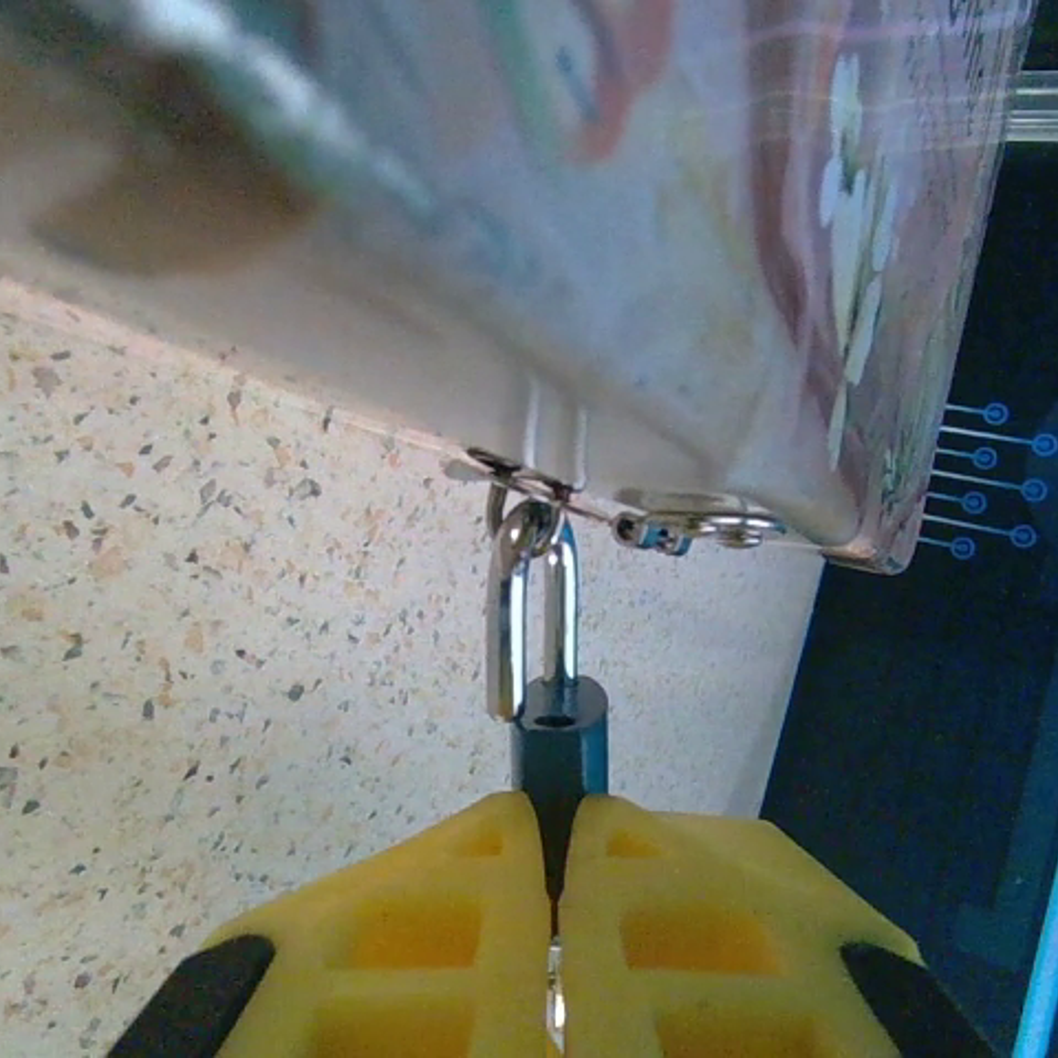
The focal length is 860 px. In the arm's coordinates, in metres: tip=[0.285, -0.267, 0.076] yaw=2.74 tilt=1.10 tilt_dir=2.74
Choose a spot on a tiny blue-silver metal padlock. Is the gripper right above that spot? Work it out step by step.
Tiny blue-silver metal padlock: pixel (560, 728)
Spot straight below the gripper: (142, 671)
Offset right in the image ≈ 0.003 m
Offset up in the image ≈ 0.013 m, ignoring height (the point only appears below the landing spot because of the viewpoint)
Image right, in the arm's axes = (cos(yaw), sin(yaw)) = (cos(2.74), sin(2.74)) = (-0.920, 0.391)
Image up, in the arm's axes = (-sin(yaw), cos(yaw)) = (-0.391, -0.920)
Move = offset right × image right + offset up × image up = 0.003 × (-0.920, 0.391) + 0.013 × (-0.391, -0.920) = (-0.008, -0.011) m
Goal = tip + move = (0.285, -0.267) + (-0.008, -0.011) = (0.277, -0.278) m
Distance to move = √((-0.008)² + (-0.011)²) = 0.014 m
Lined up (within 0.02 m)? 0.014 < 0.02, so yes
